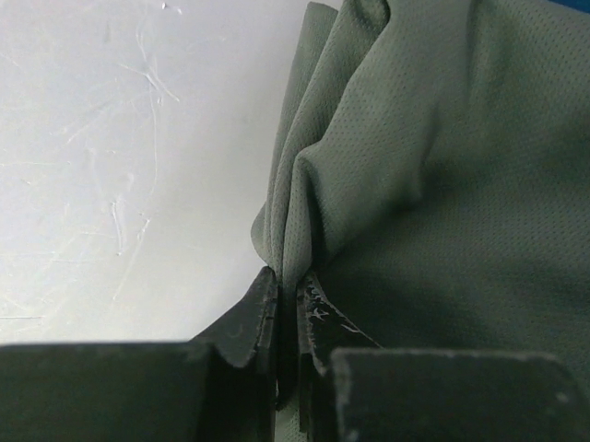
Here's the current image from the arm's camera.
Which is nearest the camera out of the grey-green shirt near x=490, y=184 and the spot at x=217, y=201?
The grey-green shirt near x=490, y=184 sits closer.
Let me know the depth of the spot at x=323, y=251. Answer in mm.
147 mm, roughly.
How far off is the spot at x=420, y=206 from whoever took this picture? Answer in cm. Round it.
Somewhere near 18 cm.
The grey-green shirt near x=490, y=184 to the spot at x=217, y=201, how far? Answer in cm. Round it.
Best guess: 20 cm.
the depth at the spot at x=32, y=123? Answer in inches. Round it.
The camera is 8 in from the spot at x=32, y=123.
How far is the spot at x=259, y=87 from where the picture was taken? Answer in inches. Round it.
That's 10 in.
